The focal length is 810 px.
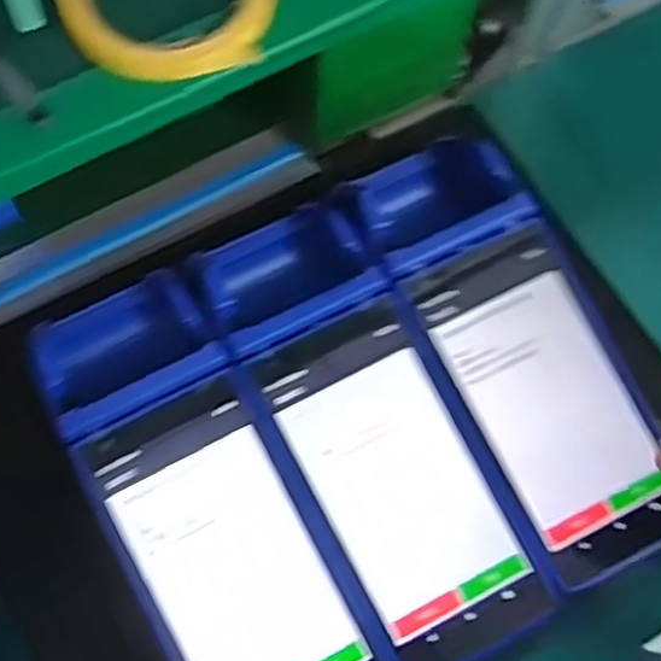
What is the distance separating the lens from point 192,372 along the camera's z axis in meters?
0.358

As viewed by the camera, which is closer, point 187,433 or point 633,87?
point 187,433

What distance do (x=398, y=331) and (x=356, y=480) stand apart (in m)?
0.072

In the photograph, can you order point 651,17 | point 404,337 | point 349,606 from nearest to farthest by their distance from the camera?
point 349,606
point 404,337
point 651,17

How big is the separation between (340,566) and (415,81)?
268 millimetres

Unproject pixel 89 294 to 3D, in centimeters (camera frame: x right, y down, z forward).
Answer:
(-14.2, -2.1, 47.1)

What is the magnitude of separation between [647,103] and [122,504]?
95.4cm

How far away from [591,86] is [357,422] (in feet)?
2.979

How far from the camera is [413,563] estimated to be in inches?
13.88

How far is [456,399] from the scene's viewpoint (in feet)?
1.223

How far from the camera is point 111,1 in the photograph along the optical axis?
0.566 meters

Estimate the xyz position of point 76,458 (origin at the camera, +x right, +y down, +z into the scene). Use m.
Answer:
(-0.111, 0.056, 0.343)

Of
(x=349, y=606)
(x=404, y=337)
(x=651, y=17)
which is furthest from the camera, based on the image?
(x=651, y=17)

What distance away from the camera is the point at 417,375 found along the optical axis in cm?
37.5

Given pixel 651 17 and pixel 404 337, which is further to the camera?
pixel 651 17

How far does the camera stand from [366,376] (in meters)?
0.373

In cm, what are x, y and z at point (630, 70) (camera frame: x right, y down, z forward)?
(38.0, -32.9, 107.3)

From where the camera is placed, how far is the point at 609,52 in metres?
1.091

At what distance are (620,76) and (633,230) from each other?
8.25 inches

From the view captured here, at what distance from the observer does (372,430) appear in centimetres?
36.8

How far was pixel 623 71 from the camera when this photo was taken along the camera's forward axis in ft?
3.546

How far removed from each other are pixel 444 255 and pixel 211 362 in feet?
0.401
